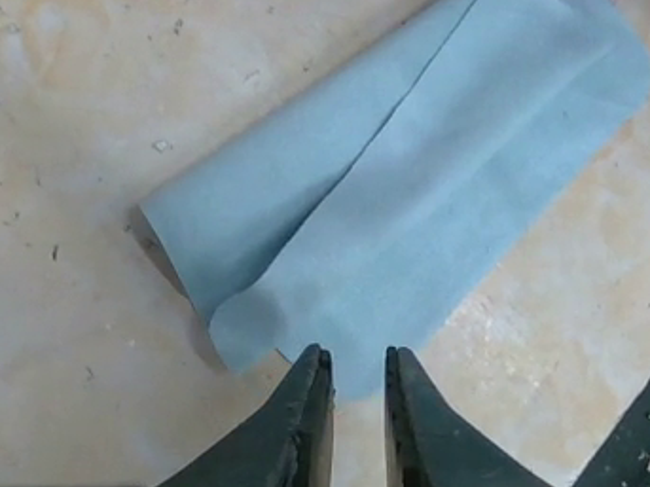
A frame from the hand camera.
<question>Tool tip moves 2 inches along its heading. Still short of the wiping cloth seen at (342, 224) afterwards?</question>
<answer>no</answer>
